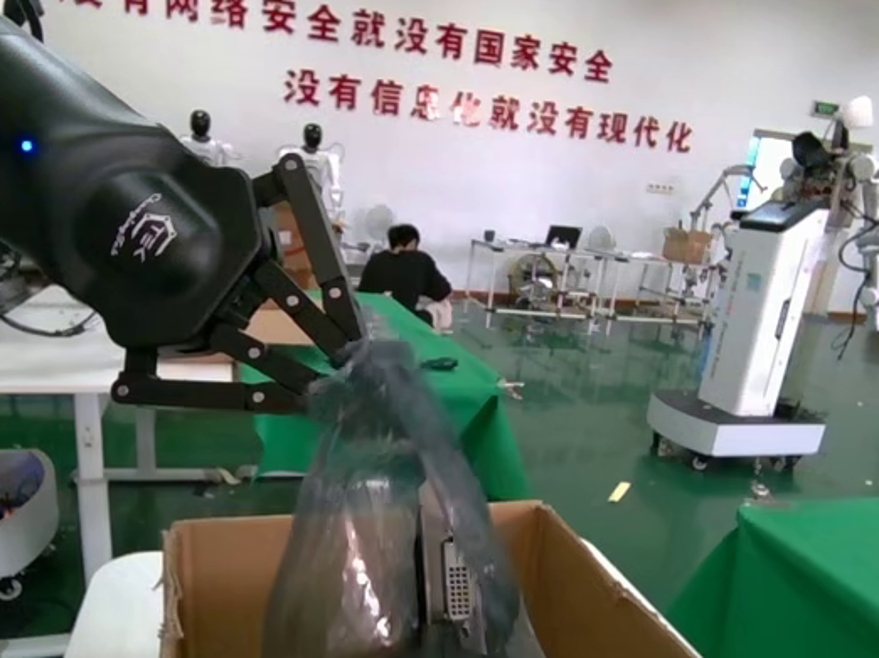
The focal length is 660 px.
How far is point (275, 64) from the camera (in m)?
5.137
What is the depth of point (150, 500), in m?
2.312
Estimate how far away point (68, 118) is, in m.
0.234
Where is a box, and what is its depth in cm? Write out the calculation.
Pixel: (686, 244)
Opposite edges: (665, 242), (708, 250)
Apparent size = √((708 - 665)² + (250 - 242)²) = 44 px
Actual size ≈ 35.6 cm
Distance from the camera = focal length × actual size / apparent size = 660 × 35.6 / 44 = 534.0 cm
